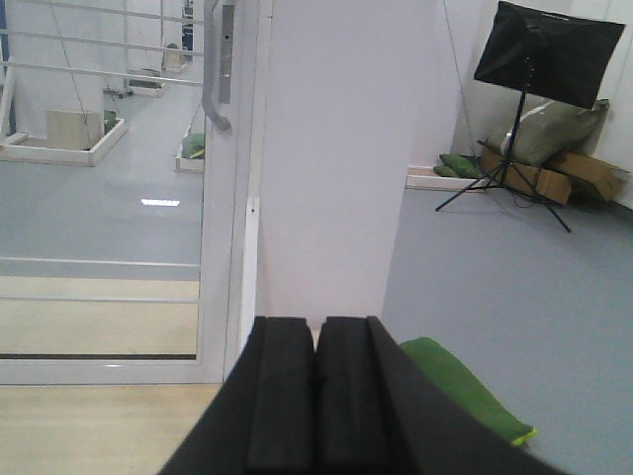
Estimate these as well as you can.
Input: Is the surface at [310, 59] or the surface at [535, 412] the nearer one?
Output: the surface at [310, 59]
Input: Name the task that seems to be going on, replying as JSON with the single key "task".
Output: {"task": "unclear, possibly moving through or opening a door"}
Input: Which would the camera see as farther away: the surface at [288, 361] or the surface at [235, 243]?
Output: the surface at [235, 243]
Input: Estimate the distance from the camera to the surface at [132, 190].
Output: ~121 centimeters
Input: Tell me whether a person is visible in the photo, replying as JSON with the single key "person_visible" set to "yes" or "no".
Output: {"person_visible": "no"}
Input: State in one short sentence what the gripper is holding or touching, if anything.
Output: The gripper doesn't appear to be holding anything.
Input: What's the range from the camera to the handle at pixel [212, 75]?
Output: ~110 centimeters
